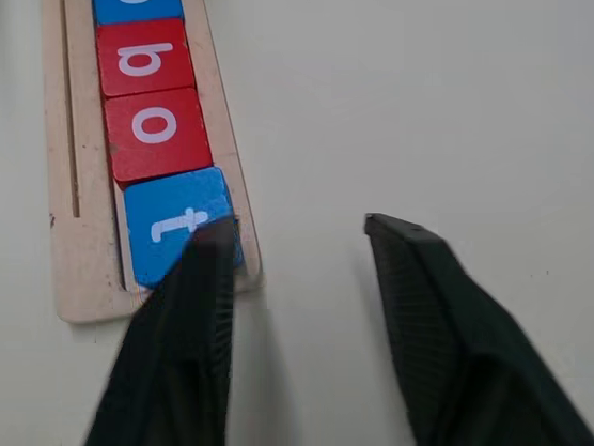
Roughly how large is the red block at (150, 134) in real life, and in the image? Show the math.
Actual size ≈ 2.8 cm
Opposite edges: (109, 142), (203, 126)
Size in the image = √((203 - 109)² + (142 - 126)²) = 95 px
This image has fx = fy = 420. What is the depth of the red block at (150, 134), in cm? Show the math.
Depth = focal length · actual size / size in the image = 420 · 2.8 / 95 = 12.4 cm
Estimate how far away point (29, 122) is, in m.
0.14
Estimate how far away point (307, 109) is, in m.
0.15
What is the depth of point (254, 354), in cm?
11.2
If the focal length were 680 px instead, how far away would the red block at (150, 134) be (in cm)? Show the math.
Depth = focal length · actual size / size in the image = 680 · 2.8 / 95 = 20.0 cm
